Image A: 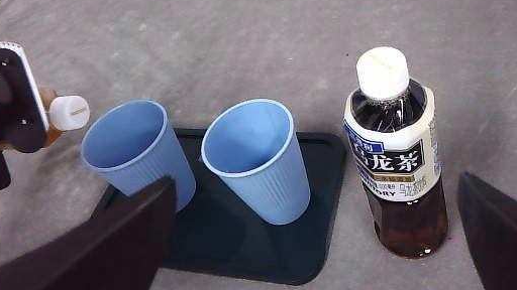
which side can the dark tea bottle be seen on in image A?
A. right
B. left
A
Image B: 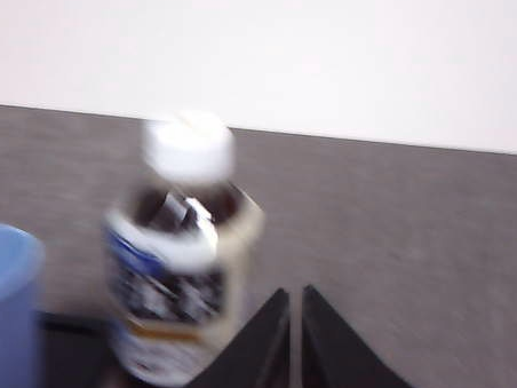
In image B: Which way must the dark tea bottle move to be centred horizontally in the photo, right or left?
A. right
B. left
A
